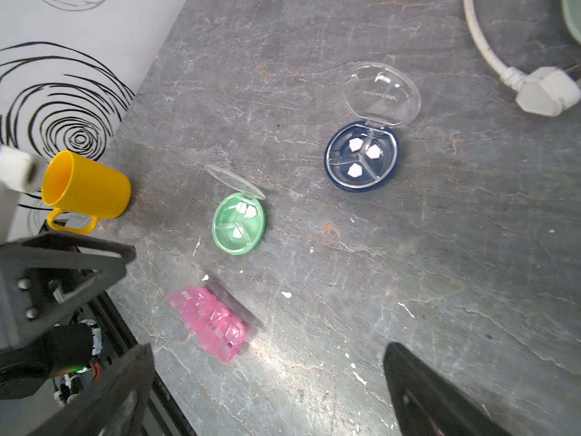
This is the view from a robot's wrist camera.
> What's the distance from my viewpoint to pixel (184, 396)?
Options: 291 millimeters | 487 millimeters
291 millimeters
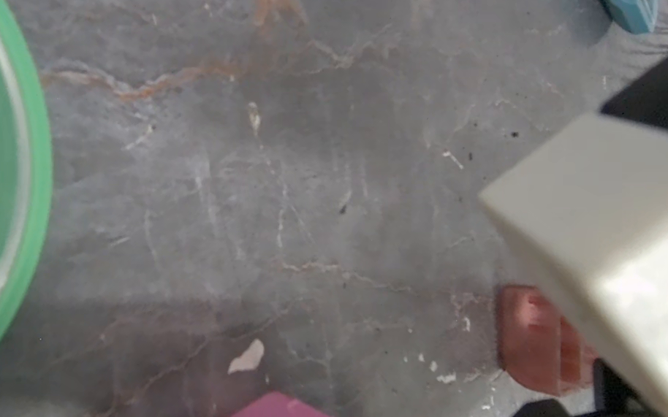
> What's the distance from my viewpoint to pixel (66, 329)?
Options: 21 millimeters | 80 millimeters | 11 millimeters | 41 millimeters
80 millimeters
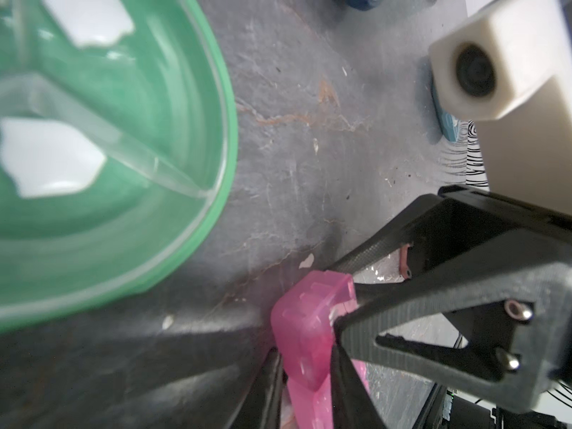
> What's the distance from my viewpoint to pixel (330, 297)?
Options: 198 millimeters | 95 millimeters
95 millimeters
